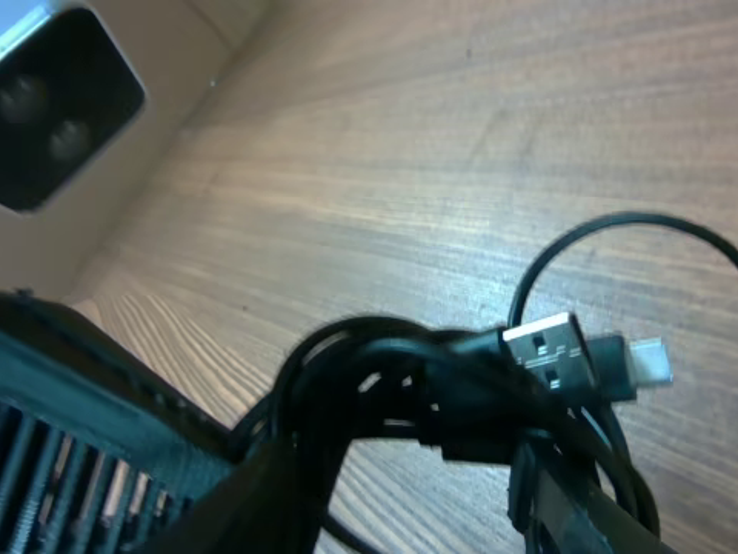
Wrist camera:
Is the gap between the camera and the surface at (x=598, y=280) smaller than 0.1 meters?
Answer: No.
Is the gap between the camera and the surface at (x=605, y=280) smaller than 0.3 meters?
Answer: Yes.
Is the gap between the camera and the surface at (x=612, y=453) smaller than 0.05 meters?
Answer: No.
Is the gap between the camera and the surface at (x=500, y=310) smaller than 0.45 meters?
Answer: Yes.
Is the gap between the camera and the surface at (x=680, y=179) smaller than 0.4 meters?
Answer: Yes.
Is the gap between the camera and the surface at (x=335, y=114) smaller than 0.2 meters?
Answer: No.
